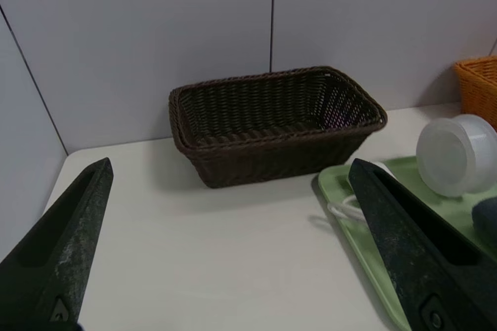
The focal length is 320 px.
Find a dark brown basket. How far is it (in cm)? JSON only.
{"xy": [268, 126], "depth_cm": 59.0}
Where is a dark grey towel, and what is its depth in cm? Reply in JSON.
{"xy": [496, 213], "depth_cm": 35.2}
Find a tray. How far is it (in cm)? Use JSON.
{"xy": [452, 208], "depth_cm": 41.1}
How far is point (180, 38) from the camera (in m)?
0.508
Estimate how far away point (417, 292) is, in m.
0.081
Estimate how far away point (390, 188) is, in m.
0.098
